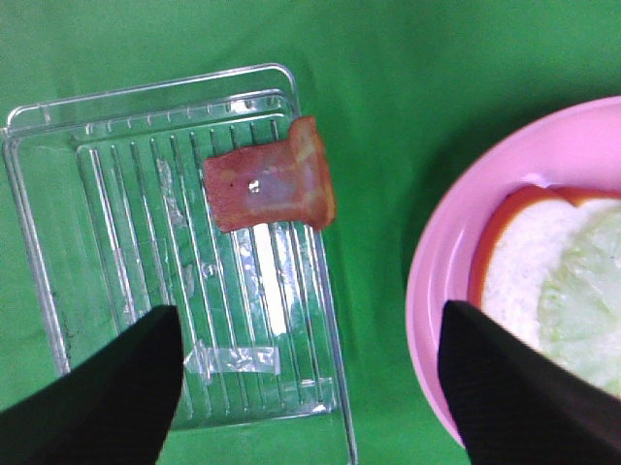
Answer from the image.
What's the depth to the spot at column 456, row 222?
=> 0.246 metres
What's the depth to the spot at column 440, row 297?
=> 0.256 metres
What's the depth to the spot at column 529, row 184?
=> 0.248 metres
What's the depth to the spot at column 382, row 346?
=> 0.271 metres
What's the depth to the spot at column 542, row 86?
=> 0.247 metres
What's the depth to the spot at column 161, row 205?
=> 0.263 metres
